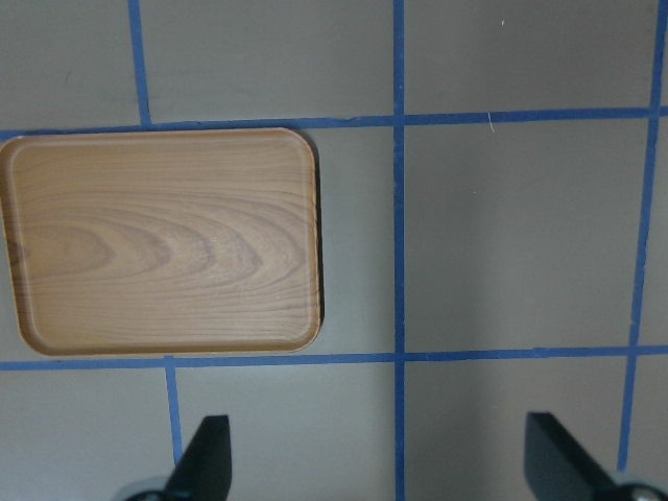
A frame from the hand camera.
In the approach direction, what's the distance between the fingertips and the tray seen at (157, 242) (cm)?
around 33.0 cm
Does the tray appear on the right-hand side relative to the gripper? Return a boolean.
false
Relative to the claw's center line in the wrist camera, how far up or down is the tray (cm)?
up: 3.2 cm
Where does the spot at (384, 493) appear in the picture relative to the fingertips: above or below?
below
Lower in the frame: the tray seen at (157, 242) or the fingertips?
the fingertips
